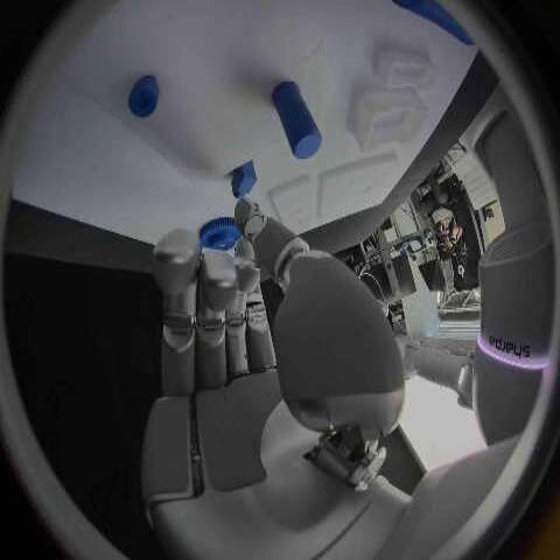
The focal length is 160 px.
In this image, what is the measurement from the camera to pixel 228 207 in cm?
17.7

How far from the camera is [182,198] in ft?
0.443

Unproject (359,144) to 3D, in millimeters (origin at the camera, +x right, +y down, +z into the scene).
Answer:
(81, -104, 117)

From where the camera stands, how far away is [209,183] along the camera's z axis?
13.2 cm

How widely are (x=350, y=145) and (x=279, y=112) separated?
0.348ft

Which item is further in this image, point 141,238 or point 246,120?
point 141,238

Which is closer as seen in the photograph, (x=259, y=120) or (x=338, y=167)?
(x=259, y=120)

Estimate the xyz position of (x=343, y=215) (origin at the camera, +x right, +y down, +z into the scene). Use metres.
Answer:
(0.141, -0.107, 0.299)

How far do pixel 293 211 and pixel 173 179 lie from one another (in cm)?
16.6

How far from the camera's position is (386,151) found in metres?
0.143

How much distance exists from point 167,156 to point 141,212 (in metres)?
0.073

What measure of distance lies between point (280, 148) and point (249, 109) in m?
0.050

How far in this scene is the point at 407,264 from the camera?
3.390 feet

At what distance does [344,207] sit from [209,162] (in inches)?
9.56

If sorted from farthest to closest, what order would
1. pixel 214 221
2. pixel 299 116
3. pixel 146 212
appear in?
1. pixel 214 221
2. pixel 146 212
3. pixel 299 116

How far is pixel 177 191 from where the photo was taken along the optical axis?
0.407 feet

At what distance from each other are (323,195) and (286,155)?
9.9 centimetres

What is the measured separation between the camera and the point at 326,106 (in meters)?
0.090

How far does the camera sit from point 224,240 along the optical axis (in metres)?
0.205

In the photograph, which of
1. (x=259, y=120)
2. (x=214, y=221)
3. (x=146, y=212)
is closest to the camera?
(x=259, y=120)

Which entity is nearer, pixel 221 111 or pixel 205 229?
pixel 221 111

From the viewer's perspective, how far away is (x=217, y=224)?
189mm

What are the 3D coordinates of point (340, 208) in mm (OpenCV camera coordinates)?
(119, -105, 264)
